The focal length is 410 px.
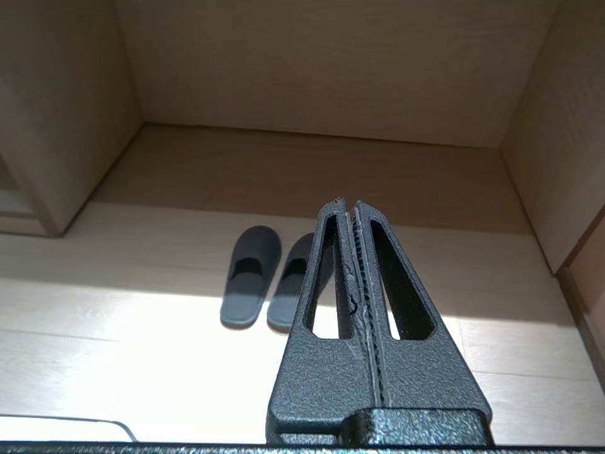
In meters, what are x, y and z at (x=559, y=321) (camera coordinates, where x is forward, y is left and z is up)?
(0.831, -0.544, -0.200)

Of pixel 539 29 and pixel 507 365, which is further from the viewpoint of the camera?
pixel 539 29

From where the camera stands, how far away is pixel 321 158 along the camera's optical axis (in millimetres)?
1226

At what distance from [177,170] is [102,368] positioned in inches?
23.34

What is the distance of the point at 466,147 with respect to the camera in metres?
1.276

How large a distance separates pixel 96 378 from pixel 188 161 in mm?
655

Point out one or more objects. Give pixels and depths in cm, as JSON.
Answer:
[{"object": "floor", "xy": [103, 353], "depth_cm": 78.3}, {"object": "slippers", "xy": [267, 277], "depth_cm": 89.7}]

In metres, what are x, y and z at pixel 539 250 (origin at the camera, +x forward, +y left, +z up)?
(0.974, -0.586, -0.057)

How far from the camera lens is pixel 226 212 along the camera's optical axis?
105.7 cm

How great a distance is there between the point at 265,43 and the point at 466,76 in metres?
0.573

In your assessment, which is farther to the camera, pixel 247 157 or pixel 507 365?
pixel 247 157

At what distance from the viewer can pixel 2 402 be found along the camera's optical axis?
718 millimetres

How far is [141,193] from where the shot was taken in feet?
3.624

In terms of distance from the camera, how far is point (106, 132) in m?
1.132

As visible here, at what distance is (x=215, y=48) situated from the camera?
1160 millimetres

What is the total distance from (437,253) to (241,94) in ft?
2.454

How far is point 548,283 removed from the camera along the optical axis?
90.1cm
